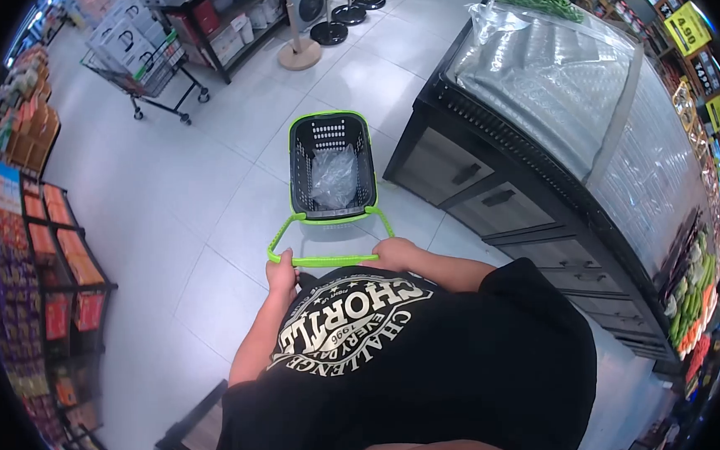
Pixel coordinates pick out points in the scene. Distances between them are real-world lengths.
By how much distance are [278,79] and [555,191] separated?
69.06 inches

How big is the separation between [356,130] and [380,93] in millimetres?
549

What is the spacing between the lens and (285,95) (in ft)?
5.049

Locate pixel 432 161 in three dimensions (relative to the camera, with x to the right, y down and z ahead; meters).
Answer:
(0.303, -0.263, 1.021)

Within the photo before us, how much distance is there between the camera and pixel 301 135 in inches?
44.73

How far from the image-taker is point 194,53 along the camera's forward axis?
1.161 m

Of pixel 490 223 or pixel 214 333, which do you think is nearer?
pixel 490 223

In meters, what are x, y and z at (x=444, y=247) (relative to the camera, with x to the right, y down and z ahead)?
(0.503, 0.136, 1.480)

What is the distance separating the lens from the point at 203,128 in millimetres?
1405

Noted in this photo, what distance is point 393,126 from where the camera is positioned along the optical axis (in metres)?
1.490

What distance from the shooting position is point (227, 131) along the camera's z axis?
1463 mm

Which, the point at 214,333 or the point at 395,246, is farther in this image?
the point at 214,333

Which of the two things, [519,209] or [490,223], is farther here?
[490,223]

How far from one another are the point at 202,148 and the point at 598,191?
2036 millimetres

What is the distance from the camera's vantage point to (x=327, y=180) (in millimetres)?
1255

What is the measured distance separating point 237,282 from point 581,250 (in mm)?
1854

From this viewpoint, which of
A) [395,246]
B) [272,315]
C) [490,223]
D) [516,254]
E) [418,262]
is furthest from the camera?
[516,254]

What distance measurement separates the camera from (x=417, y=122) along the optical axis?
0.818 meters

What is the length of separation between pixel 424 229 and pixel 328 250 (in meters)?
0.564

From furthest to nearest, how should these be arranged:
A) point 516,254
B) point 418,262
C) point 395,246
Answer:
point 516,254
point 395,246
point 418,262

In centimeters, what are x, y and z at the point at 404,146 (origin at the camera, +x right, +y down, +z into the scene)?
(18.8, -33.1, 104.8)

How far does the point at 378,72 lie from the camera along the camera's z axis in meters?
1.576

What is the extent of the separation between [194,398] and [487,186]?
2.439m
